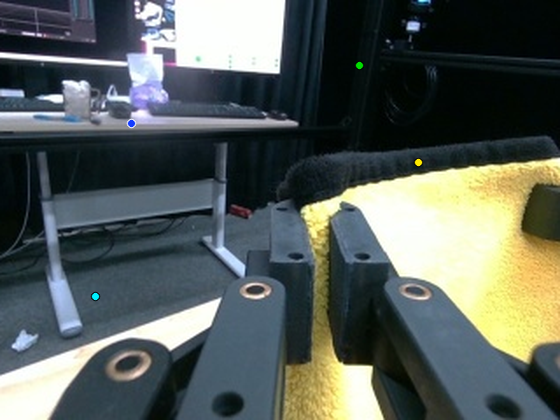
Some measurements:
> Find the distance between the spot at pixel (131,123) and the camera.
1.14 m.
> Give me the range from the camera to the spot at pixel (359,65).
1.41 m.
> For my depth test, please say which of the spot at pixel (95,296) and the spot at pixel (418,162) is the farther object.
The spot at pixel (95,296).
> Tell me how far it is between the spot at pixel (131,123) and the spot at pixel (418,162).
1.15 m.
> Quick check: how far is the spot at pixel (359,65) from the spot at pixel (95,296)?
1.37 m.
